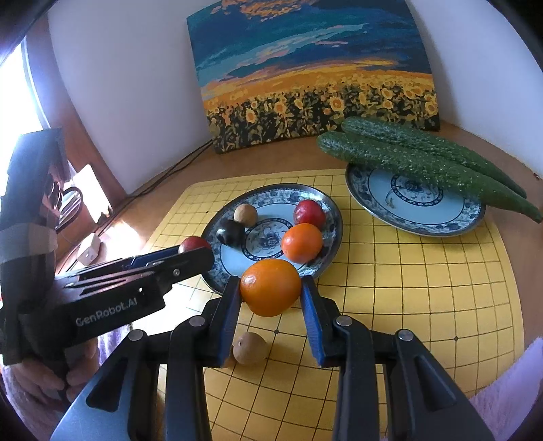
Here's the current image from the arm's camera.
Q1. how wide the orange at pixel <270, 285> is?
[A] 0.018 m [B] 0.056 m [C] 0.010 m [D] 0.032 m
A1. [D] 0.032 m

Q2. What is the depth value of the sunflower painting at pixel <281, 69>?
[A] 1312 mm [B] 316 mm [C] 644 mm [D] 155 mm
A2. [B] 316 mm

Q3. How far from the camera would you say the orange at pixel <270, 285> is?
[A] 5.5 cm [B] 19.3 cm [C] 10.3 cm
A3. [C] 10.3 cm

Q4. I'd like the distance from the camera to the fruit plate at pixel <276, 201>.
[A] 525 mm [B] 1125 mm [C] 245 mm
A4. [C] 245 mm

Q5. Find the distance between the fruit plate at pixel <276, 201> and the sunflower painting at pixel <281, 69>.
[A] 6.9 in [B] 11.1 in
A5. [B] 11.1 in

